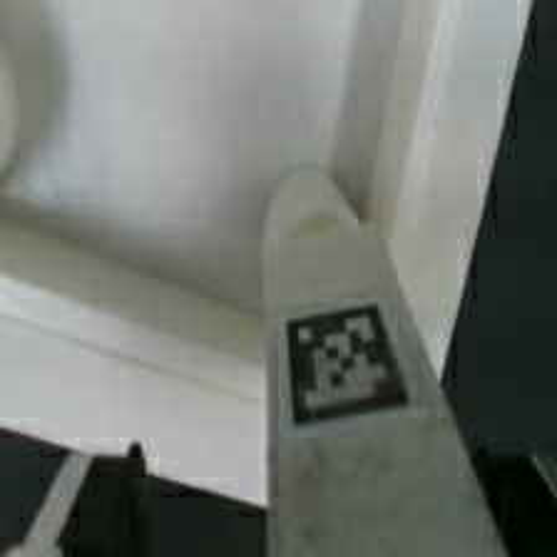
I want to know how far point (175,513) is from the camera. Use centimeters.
16.1 centimeters.
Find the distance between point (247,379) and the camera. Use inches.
4.9 inches.
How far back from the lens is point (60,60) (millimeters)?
125 millimeters.
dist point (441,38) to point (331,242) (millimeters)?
46 millimeters.
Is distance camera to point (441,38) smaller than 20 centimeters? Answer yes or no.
Yes.
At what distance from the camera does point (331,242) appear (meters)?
0.104 meters.
